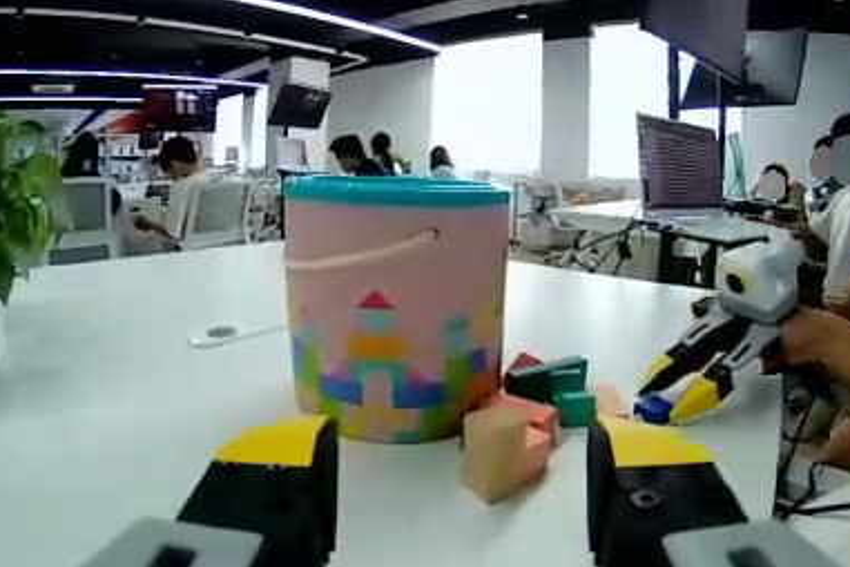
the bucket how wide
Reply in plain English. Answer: Something like 0.171 metres.
